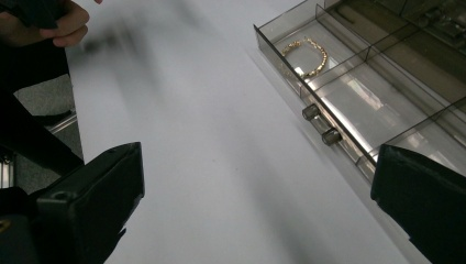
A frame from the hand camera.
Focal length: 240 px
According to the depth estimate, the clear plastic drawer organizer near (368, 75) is 8 inches from the camera.
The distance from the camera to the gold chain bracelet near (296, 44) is 9 inches.
